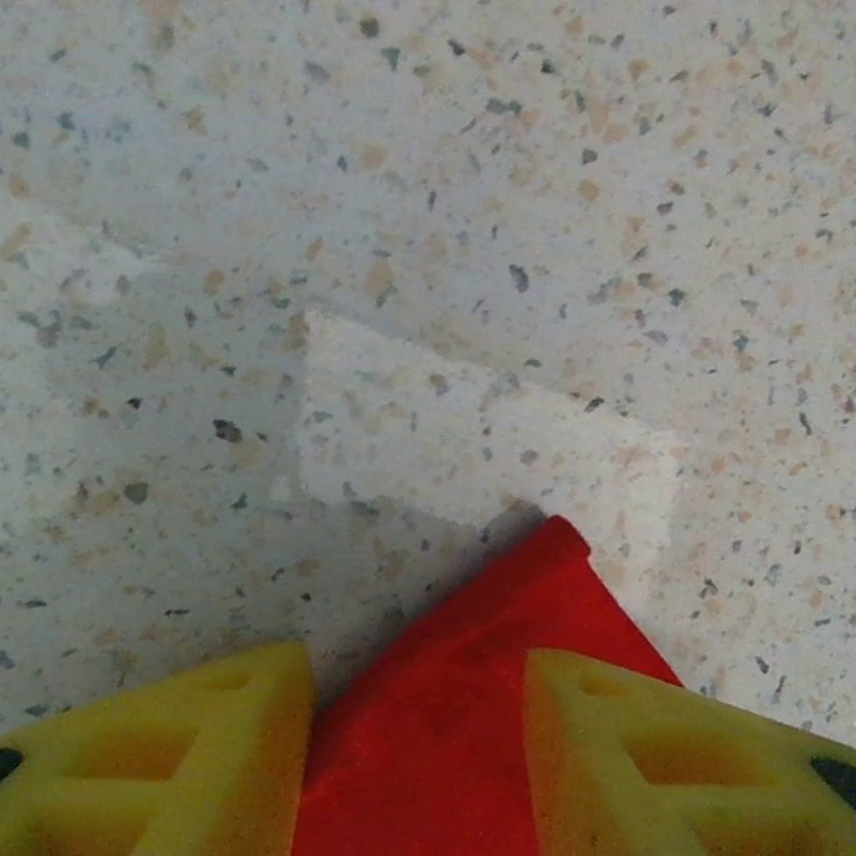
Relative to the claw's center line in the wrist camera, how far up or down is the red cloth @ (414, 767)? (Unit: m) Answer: 0.014 down
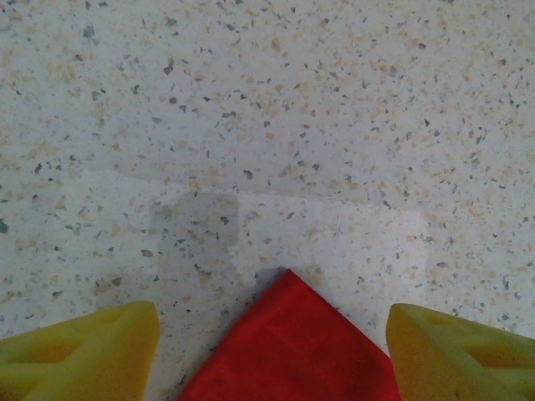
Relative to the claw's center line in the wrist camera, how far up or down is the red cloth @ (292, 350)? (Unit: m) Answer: 0.028 down
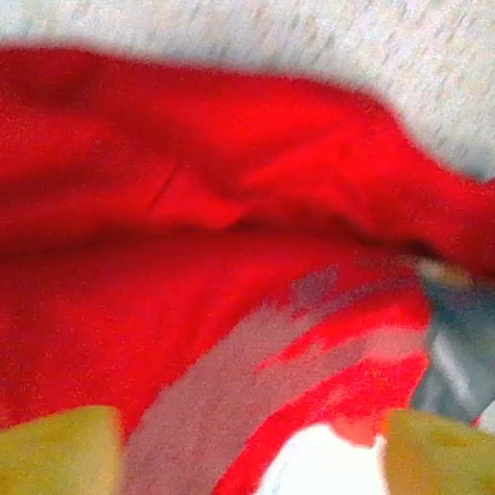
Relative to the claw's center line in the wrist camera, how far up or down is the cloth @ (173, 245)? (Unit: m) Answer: 0.007 up
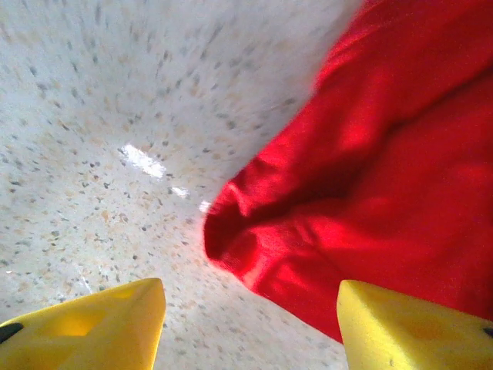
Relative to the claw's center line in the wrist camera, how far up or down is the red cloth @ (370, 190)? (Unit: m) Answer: 0.017 up
